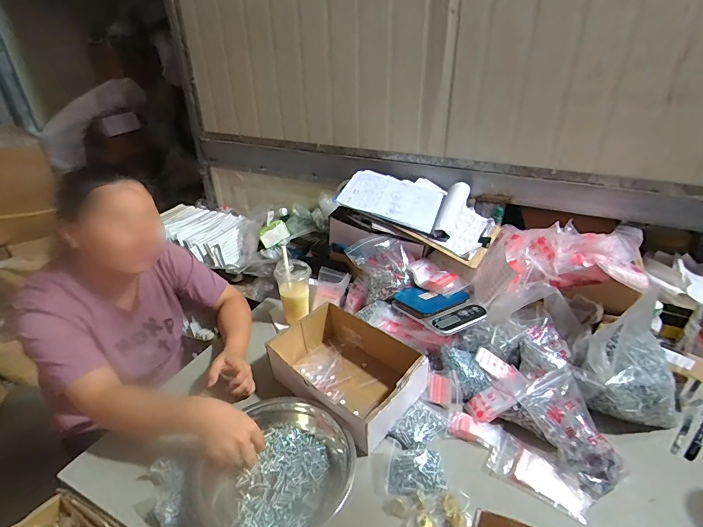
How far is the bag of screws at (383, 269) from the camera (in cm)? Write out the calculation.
Endpoints: (368, 238), (391, 297)
True size ≈ 16.7 cm
Apparent size = √((391 − 368)² + (297 − 238)²) = 63 px
Focal length ≈ 390 px
Depth = focal length × true size ÷ apparent size = 390 × 16.7 ÷ 63 = 103.4 cm
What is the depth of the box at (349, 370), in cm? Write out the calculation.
Endpoints: (279, 333), (390, 430)
True size ≈ 31.6 cm
Apparent size = √((390 − 279)² + (430 − 333)²) = 147 px
Depth = focal length × true size ÷ apparent size = 390 × 31.6 ÷ 147 = 83.8 cm
